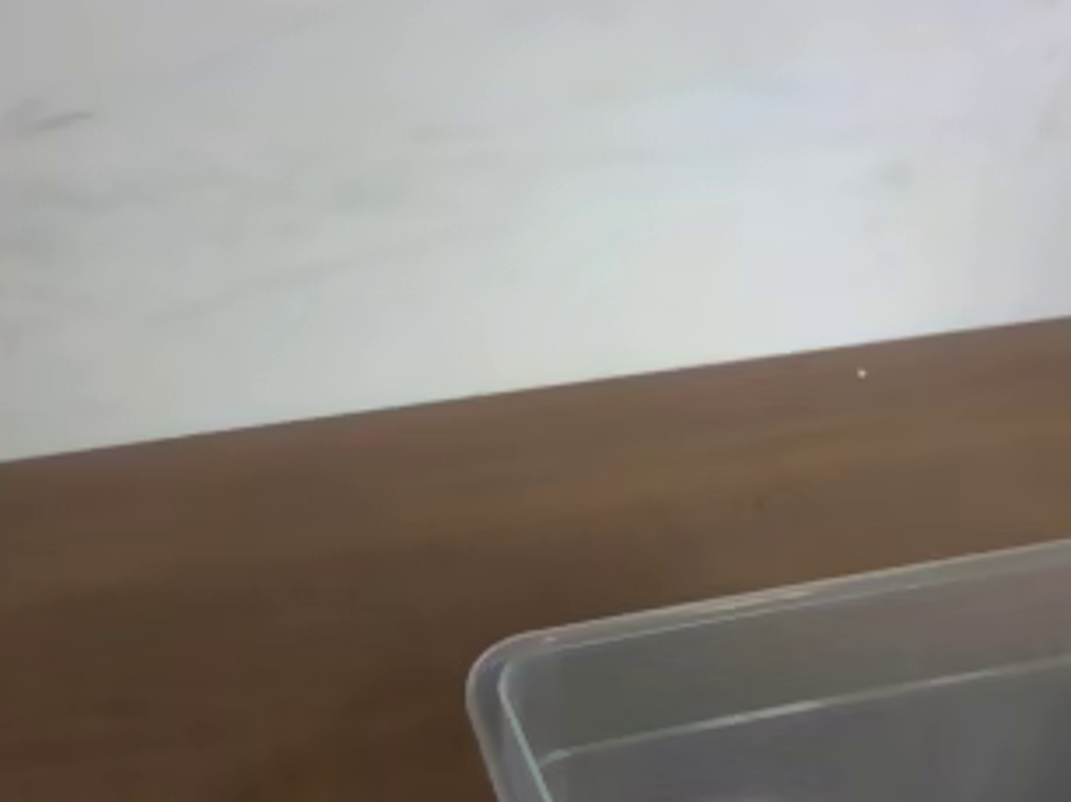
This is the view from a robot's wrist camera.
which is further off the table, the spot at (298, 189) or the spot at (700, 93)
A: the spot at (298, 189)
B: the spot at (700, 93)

B: the spot at (700, 93)

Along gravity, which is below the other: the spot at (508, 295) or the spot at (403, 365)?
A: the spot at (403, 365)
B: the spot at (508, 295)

A: the spot at (403, 365)

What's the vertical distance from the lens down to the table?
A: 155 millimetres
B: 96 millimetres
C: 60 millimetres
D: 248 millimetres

D: 248 millimetres

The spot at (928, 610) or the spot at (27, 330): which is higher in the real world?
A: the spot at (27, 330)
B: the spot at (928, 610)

B: the spot at (928, 610)

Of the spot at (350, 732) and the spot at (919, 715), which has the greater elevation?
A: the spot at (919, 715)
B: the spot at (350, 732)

A: the spot at (919, 715)

